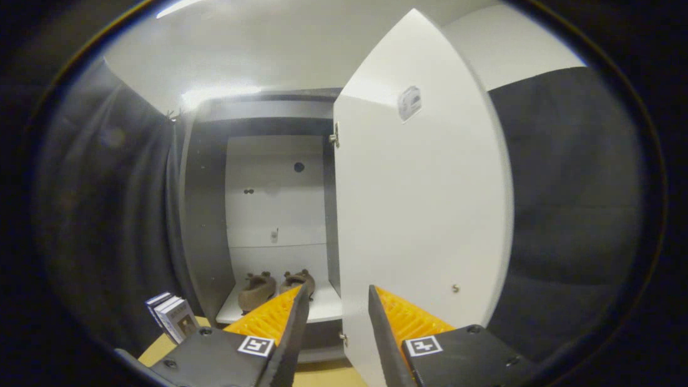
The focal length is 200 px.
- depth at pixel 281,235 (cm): 66.7
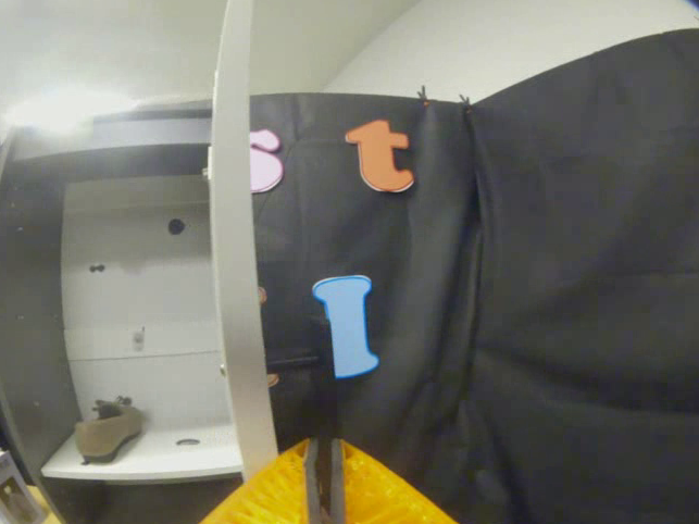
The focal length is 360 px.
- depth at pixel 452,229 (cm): 98.2
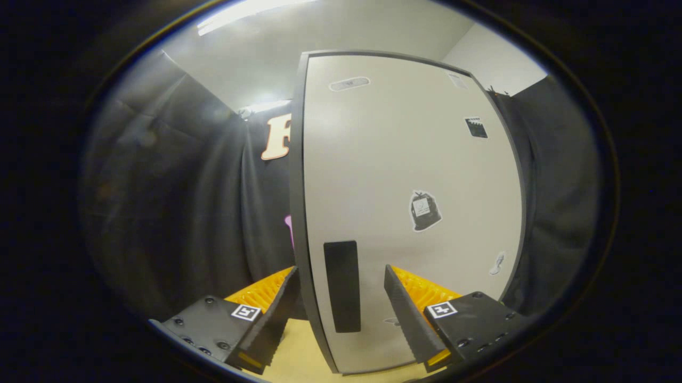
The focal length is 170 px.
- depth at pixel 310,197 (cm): 17.6
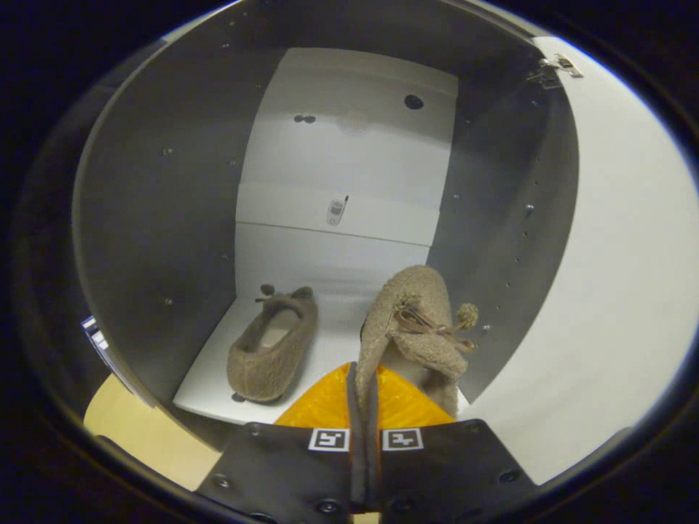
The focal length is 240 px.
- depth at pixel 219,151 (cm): 23.8
